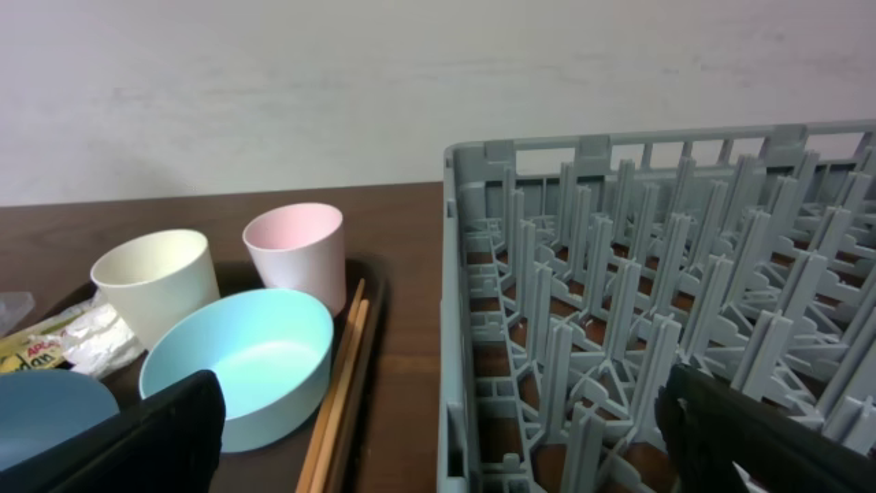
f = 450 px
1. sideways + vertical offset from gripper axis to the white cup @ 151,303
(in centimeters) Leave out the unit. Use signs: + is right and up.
[-19.5, -9.1]
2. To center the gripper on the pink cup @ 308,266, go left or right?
left
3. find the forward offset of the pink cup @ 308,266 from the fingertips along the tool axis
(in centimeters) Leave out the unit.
22.2
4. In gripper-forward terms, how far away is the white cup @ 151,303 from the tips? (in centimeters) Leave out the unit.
18.5
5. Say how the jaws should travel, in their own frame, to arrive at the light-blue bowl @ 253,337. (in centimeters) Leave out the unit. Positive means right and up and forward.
[-13.7, -13.1, 20.2]
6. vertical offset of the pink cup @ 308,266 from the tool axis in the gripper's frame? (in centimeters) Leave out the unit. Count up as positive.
-8.1
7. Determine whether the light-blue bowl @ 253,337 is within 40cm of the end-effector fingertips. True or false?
true
